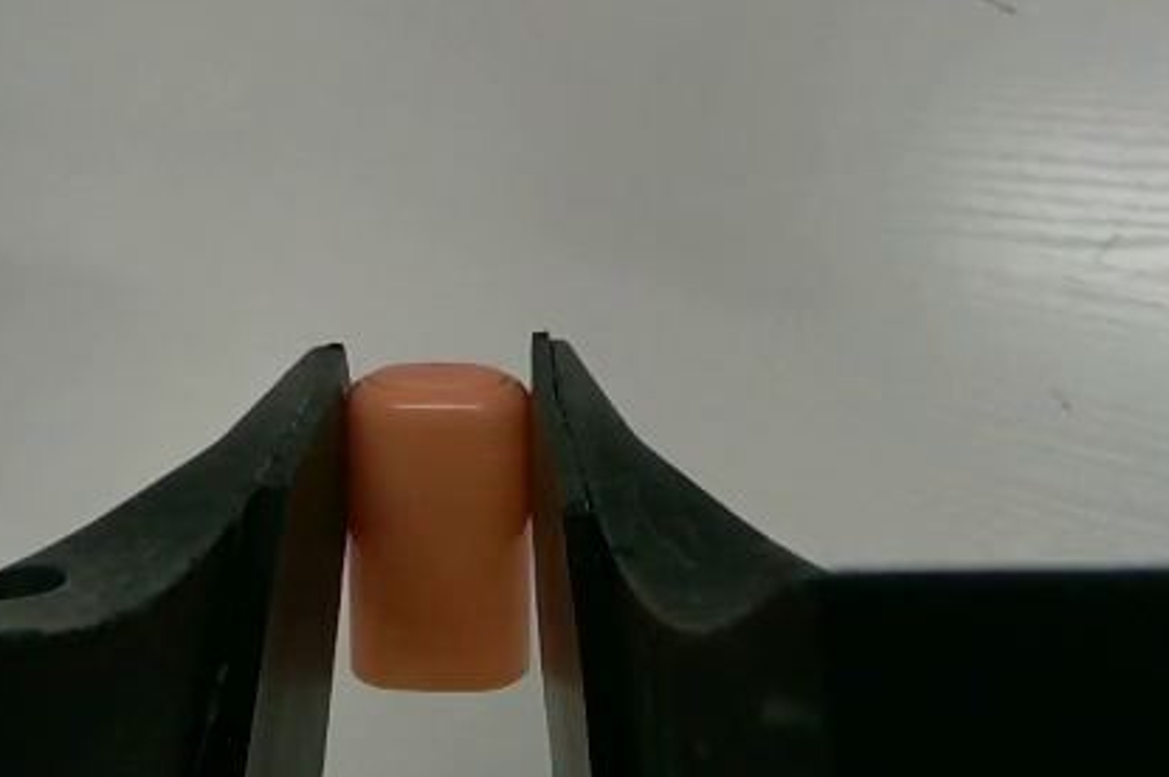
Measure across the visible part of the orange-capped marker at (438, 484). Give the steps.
Real span ≈ 4.1 cm
Edges: (438, 364), (438, 688)
Span in the image = 688 - 364 = 324 px
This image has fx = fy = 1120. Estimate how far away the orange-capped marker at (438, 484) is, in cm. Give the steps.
Depth = focal length * real span / span in the image = 1120 * 4.1 / 324 = 14.2 cm
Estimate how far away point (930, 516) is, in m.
0.281
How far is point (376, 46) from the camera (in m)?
0.371
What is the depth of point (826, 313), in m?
0.299
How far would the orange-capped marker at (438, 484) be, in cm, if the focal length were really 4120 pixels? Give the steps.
Depth = focal length * real span / span in the image = 4120 * 4.1 / 324 = 52.1 cm
